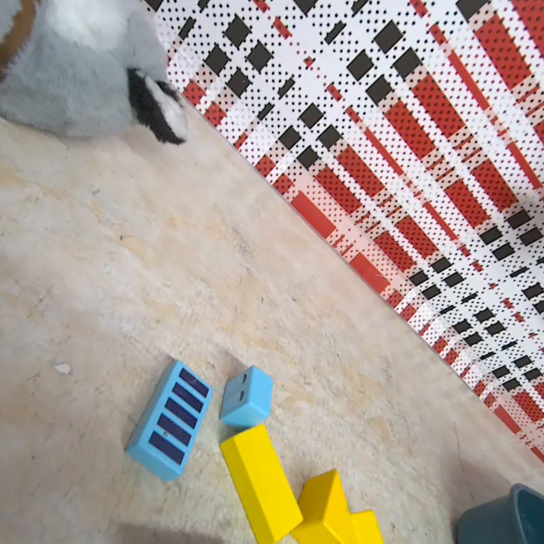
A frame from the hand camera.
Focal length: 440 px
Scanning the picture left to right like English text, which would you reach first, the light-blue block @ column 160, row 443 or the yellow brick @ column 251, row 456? the light-blue block
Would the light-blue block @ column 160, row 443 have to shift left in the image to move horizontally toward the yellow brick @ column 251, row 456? no
